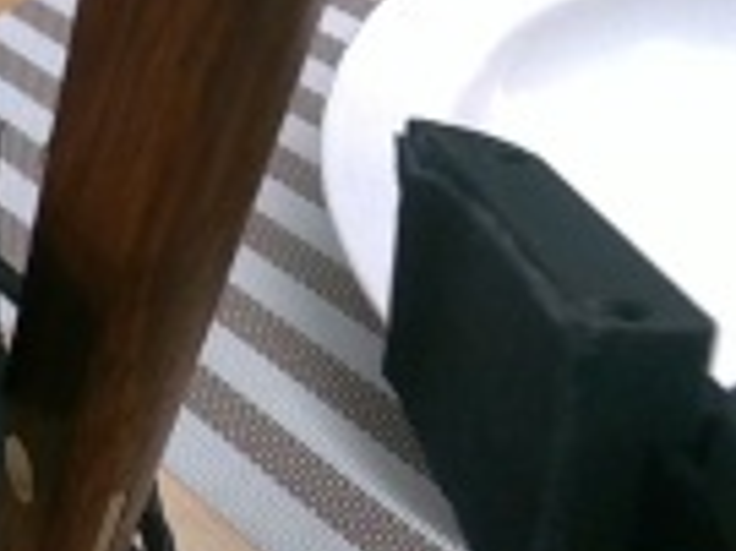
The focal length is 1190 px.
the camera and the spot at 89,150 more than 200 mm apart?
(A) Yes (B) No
B
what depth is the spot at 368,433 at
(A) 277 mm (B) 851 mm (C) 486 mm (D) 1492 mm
A
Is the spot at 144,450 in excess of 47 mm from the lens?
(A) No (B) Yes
B
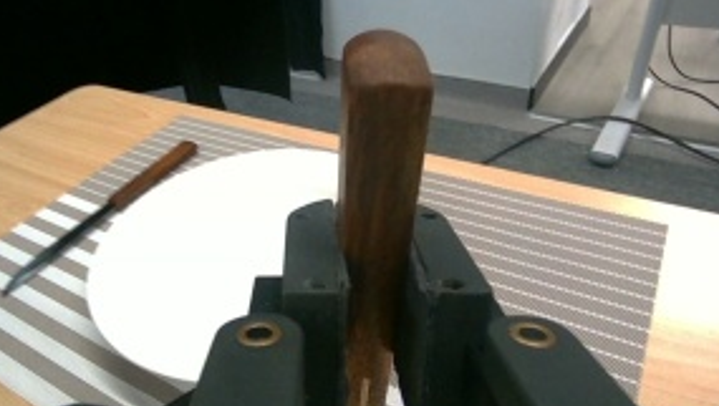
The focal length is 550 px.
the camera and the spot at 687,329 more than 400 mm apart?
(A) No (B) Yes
A
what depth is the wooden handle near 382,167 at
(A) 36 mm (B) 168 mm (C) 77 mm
C
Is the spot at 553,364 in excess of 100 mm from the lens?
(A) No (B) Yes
A
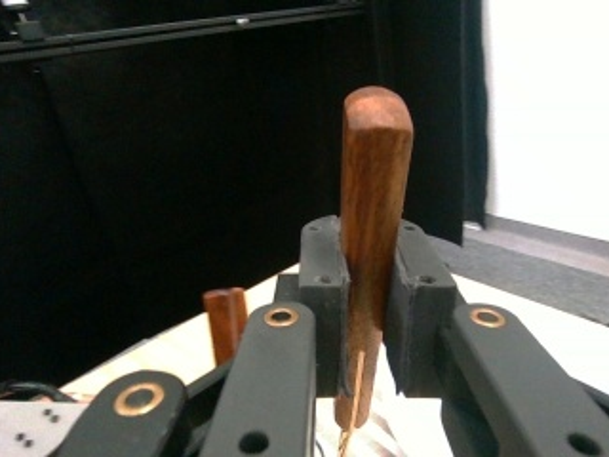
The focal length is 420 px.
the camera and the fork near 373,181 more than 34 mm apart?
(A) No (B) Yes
B
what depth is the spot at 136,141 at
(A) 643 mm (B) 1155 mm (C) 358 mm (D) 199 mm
B
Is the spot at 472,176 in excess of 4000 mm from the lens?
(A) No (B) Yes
A
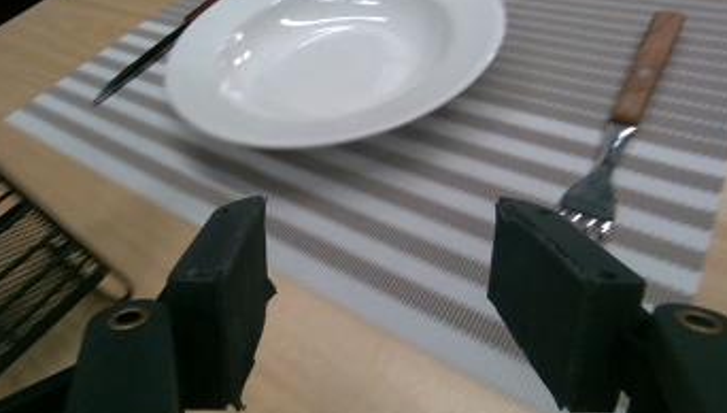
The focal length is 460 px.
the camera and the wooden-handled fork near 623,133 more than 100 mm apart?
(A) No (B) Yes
B
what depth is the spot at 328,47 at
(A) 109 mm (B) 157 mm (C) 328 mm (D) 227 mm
C
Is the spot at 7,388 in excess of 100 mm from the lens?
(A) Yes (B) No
A
